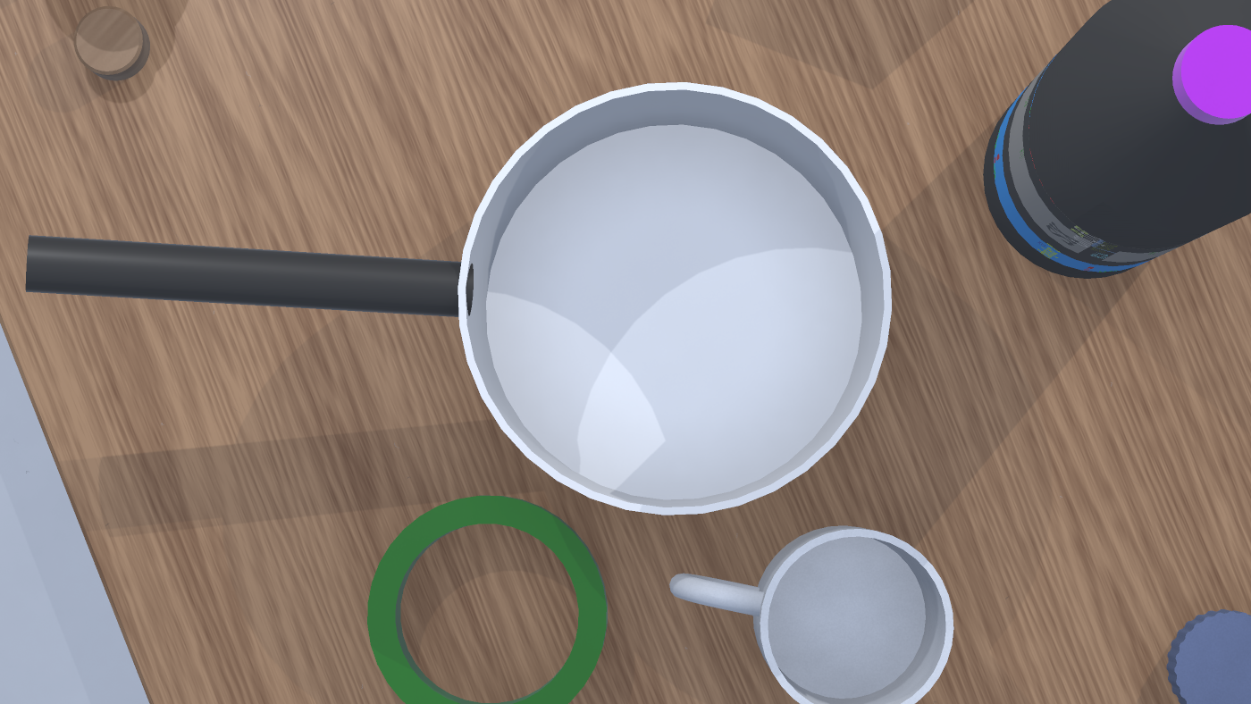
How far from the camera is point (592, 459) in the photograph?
1.236m

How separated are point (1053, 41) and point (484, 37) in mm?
242

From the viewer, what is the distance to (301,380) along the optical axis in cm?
124.3

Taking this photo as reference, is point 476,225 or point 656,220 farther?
point 656,220

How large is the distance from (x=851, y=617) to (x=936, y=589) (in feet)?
0.283

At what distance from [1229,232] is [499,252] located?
30.9 centimetres

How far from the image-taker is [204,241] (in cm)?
124.6

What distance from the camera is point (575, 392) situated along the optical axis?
1.237 metres

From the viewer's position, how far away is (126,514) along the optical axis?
124.2 centimetres

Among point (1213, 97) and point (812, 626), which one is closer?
point (1213, 97)

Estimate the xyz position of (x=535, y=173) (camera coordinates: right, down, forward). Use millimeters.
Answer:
(-37, -74, 1216)

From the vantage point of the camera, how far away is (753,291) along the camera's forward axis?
4.063 feet

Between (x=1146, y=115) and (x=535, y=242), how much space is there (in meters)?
0.344

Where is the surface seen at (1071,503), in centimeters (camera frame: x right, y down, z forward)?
(18.8, 6.4, 123.7)

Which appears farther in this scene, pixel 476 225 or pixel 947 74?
pixel 947 74

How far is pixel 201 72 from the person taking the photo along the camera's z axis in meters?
1.250

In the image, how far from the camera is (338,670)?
48.72 inches
